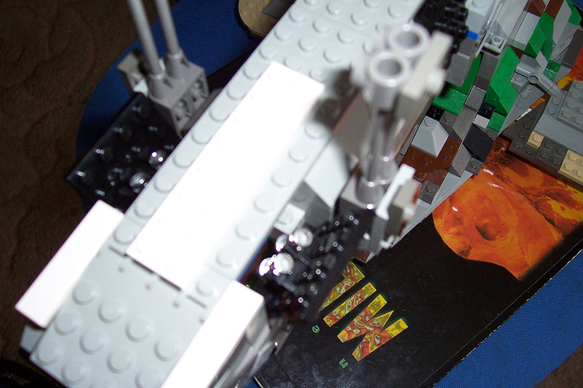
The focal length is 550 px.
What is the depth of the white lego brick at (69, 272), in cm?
13.8
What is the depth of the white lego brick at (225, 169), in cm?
13.6
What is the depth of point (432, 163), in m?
0.304
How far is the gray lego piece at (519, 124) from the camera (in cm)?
35.5
